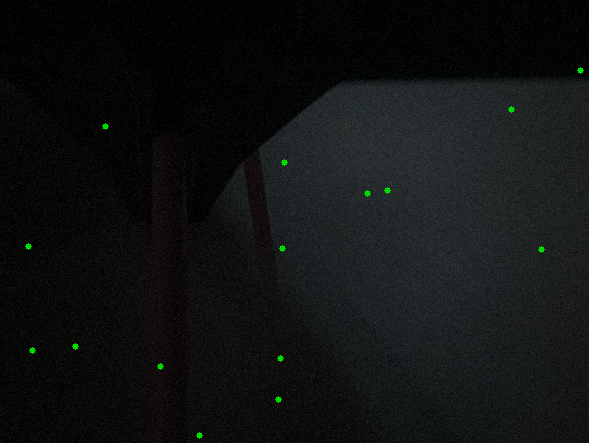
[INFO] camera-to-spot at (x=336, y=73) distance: 0.04 meters
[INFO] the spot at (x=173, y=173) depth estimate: 0.11 meters
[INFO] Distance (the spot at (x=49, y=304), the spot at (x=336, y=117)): 0.30 meters
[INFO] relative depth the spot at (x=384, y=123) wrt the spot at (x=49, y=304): 0.27 meters
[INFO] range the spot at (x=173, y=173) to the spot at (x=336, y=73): 0.08 meters
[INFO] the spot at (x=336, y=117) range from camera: 0.44 meters
